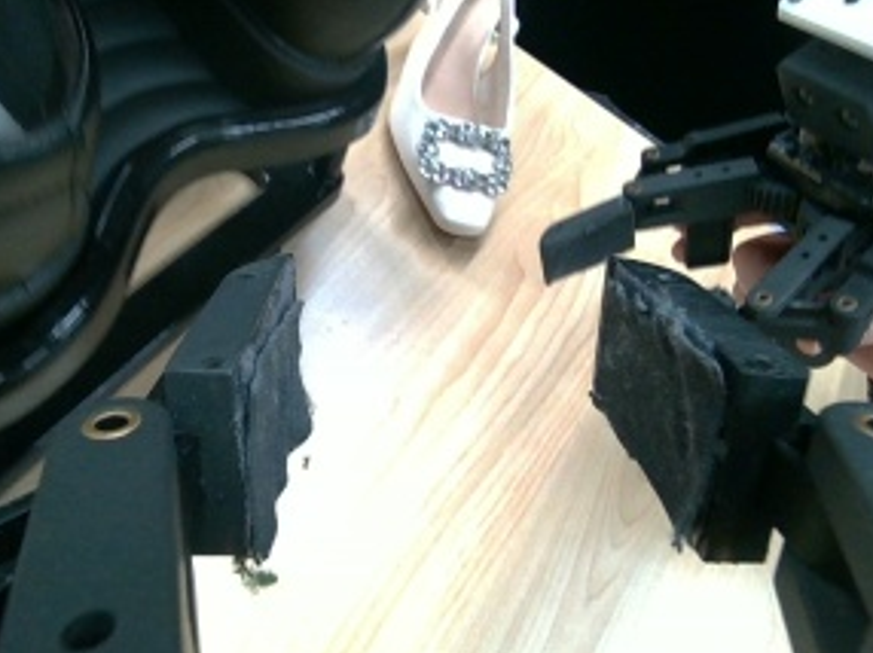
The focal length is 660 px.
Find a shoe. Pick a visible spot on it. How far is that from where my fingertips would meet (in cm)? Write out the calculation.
Where the fingertips would meet: pixel (445, 337), depth ≈ 11.2 cm
Shoe: pixel (453, 93), depth ≈ 45.5 cm
Ahead = object depth − fingertip depth = 45.5 − 11.2 = 34.3 cm
Right of the fingertips ≈ 3.9 cm
Down from the fingertips ≈ -14.8 cm
Distance = √(ahead² + right² + down²) = √(34.3² + 3.9² + (-14.8)²) = 37.6 cm
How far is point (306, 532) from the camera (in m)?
0.28
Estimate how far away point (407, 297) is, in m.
0.37
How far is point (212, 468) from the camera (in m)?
0.08
